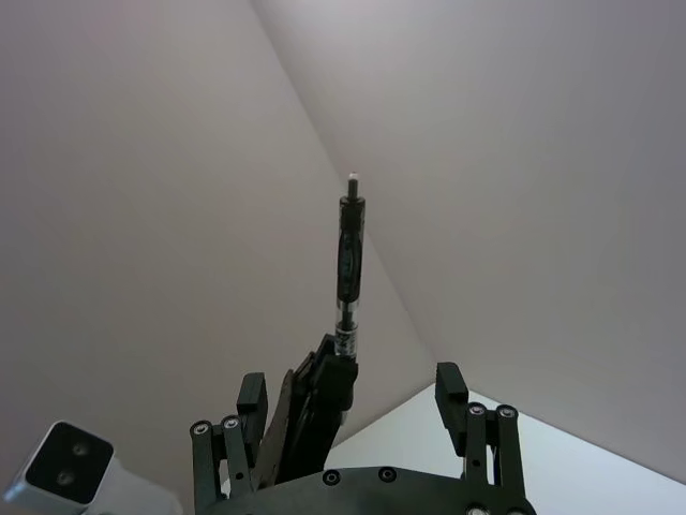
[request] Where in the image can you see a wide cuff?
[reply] Not in the image
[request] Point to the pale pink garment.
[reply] Not visible
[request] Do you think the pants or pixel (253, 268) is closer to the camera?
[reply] No pants visible
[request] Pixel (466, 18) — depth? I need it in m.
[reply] 0.375 m
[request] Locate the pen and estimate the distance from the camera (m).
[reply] (348, 259), 0.186 m
